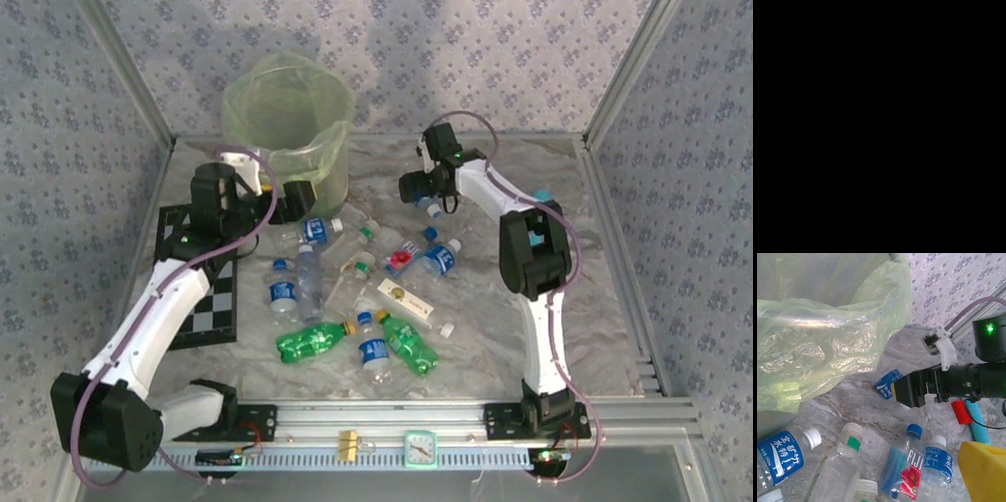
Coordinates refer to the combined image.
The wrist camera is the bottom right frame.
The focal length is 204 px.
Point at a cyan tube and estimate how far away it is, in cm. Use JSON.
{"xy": [977, 424], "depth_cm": 53.7}
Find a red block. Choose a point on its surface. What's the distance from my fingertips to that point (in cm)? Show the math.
Where the fingertips would meet: at (855, 454), depth: about 9.3 cm
Red block: at (959, 411), depth: about 55.3 cm
Forward = object depth - fingertip depth = 55.3 - 9.3 = 46.0 cm
Right of the fingertips: about 29.3 cm
Down from the fingertips: about 5.7 cm
Total distance = sqrt(forward^2 + right^2 + down^2) = sqrt(46.0^2 + 29.3^2 + 5.7^2) = 54.8 cm
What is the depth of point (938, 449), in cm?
39.1
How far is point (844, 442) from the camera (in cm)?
33.6
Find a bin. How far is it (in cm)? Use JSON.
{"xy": [788, 341], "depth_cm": 9.1}
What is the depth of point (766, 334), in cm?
8.4
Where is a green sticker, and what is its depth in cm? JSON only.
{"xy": [853, 443], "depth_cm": 33.9}
